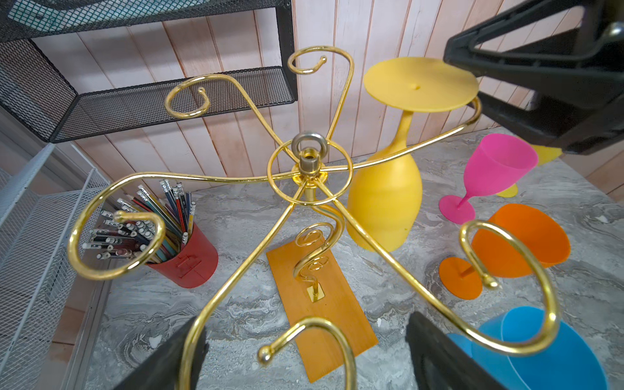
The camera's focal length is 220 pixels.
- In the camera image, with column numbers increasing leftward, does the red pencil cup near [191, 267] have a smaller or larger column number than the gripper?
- Larger
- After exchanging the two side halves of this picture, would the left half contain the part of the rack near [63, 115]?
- No
